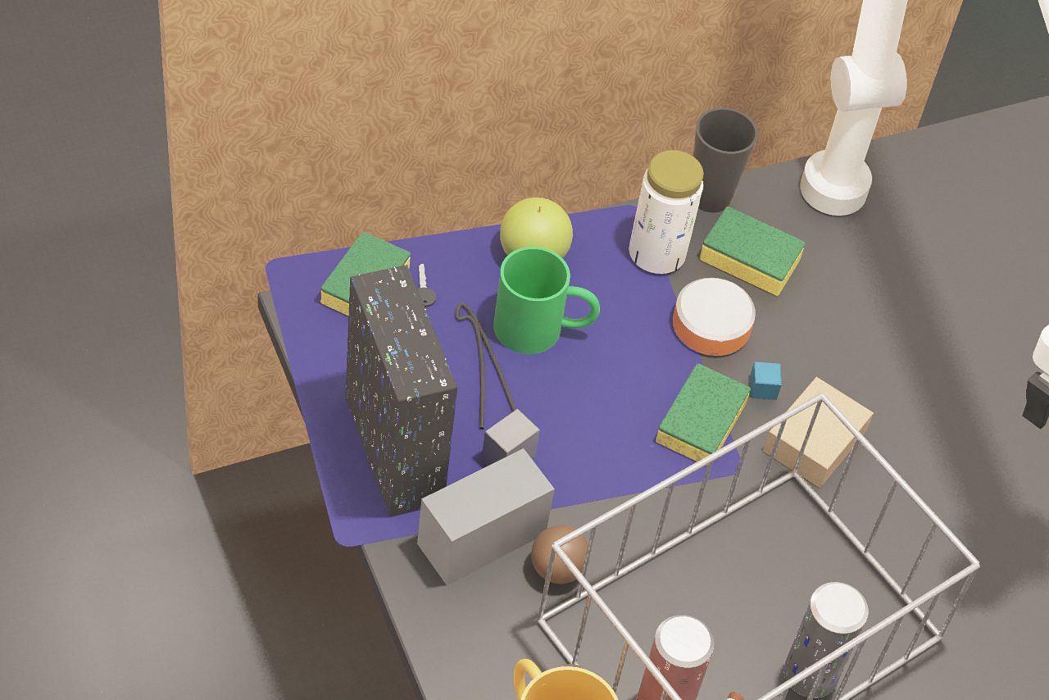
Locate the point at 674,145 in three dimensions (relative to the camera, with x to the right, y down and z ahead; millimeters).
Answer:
(203, -278, 2771)

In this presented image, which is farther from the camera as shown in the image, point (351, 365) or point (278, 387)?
point (278, 387)

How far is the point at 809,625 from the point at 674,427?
30.0cm

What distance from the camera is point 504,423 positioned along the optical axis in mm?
2036

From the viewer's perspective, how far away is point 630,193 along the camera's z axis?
9.253 ft

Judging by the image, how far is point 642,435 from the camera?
6.903 ft

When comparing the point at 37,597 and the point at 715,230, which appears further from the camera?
the point at 37,597

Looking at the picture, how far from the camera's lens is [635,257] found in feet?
7.314

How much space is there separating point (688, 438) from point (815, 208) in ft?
1.253

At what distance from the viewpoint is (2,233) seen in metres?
3.181

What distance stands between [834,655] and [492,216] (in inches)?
42.67

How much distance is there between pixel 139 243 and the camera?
319.5 centimetres

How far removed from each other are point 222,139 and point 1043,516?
103.7cm

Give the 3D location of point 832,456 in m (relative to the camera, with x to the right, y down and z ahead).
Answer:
(0.312, 0.108, 2.066)

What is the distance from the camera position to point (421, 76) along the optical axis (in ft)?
8.086

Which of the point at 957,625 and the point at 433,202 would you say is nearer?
the point at 957,625

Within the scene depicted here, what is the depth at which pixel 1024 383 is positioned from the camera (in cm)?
219.3
